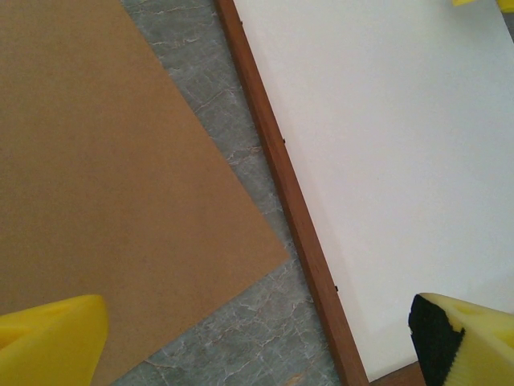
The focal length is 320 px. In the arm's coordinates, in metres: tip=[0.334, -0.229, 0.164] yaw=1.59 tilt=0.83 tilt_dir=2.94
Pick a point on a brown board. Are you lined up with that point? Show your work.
Brown board: at (125, 208)
Where the gripper would land if lowered vertically: (211, 310)
Gap right in the picture ~ -0.069 m
Gap up in the picture ~ 0.073 m
Picture right, in the arm's axes = (cos(yaw), sin(yaw)) = (cos(1.59), sin(1.59)) = (-0.019, 1.000)
Picture up, in the arm's axes = (-sin(yaw), cos(yaw)) = (-1.000, -0.019)
Move = gap right * picture right + gap up * picture up = -0.069 * (-0.019, 1.000) + 0.073 * (-1.000, -0.019) = (-0.072, -0.070) m
New position = tip + move = (0.334, -0.229) + (-0.072, -0.070) = (0.262, -0.299) m
Distance to move = sqrt((-0.072)**2 + (-0.070)**2) = 0.100 m
Lined up (within 0.02 m)? 0.100 >= 0.02, so no
